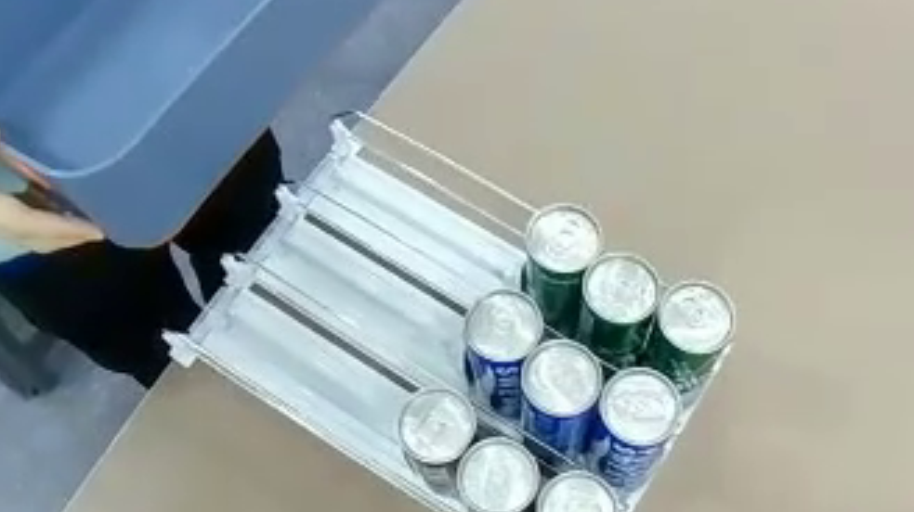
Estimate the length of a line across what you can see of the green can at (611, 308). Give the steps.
Real span ≈ 4.6 cm
Endpoints: (584, 307), (654, 312)
Span in pixels = sqrt((654 - 584)^2 + (312 - 307)^2) = 70 px
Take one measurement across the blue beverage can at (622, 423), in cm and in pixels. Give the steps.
Real span ≈ 4.4 cm
Endpoints: (601, 413), (663, 444)
Span in pixels = sqrt((663 - 601)^2 + (444 - 413)^2) = 69 px
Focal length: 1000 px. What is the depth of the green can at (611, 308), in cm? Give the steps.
Depth = focal length * real span / span in pixels = 1000 * 4.6 / 70 = 65.7 cm
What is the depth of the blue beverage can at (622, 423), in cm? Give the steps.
Depth = focal length * real span / span in pixels = 1000 * 4.4 / 69 = 63.8 cm
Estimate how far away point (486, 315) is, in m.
0.652
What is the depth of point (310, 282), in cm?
80.7
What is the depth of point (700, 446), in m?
0.769
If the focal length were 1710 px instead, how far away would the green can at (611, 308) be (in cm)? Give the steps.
Depth = focal length * real span / span in pixels = 1710 * 4.6 / 70 = 112.4 cm
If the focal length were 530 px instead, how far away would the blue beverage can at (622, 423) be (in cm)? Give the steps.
Depth = focal length * real span / span in pixels = 530 * 4.4 / 69 = 33.8 cm
